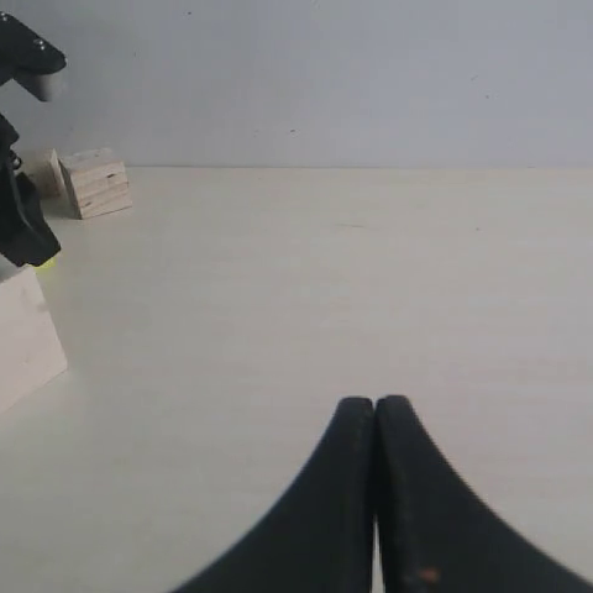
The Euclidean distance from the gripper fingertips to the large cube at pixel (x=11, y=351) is 330 millimetres.
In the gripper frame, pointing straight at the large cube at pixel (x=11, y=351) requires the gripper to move down.
